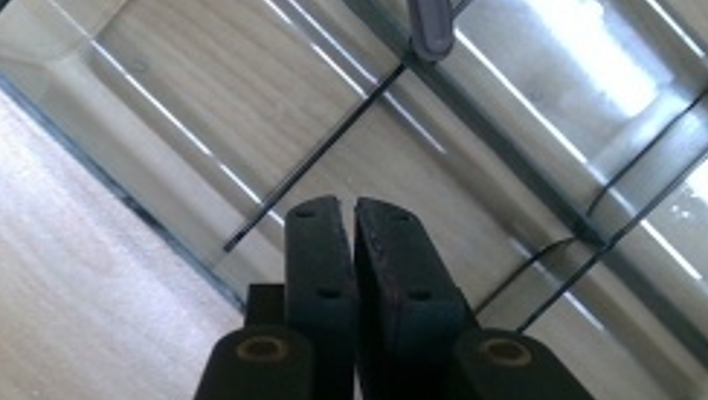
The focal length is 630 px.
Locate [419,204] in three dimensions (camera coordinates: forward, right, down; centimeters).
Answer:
(16.3, 1.6, 0.1)

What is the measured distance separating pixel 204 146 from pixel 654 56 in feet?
0.370

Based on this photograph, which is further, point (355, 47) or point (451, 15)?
point (355, 47)

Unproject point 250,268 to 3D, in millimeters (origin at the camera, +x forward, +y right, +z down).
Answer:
(163, -27, 18)

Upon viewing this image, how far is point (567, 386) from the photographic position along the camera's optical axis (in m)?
0.067

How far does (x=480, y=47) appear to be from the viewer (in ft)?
0.523

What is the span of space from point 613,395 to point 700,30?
9.5 centimetres

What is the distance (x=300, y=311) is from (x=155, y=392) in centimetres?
10.7

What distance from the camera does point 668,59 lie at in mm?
163

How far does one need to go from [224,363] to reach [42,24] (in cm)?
12.3

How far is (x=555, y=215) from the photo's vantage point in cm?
16.6

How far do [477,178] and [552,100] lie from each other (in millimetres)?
26

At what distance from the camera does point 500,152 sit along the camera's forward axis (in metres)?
0.163

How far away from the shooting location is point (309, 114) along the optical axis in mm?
159

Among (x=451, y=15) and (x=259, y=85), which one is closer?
(x=451, y=15)

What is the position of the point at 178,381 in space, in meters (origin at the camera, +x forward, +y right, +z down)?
(0.165, -0.048, 0.049)

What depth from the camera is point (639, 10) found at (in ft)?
0.528

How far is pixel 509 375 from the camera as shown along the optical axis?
0.069 metres

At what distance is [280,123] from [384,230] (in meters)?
0.072

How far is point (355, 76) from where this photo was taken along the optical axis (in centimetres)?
15.9
